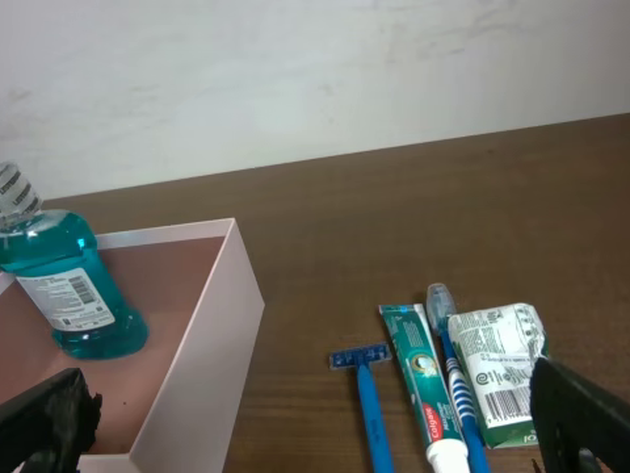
**What left-right shift would put the TCP in line with the razor at (362, 386)? Use a full sentence.**
Taken left-right from the claw, the razor at (362, 386) is located 4.3 cm to the right.

**How much more forward travel do the fingers need to be level with the razor at (362, 386)? Use a full sentence.**
Only counting the approach direction, the razor at (362, 386) is forward of the fingertip plane by 13.4 cm.

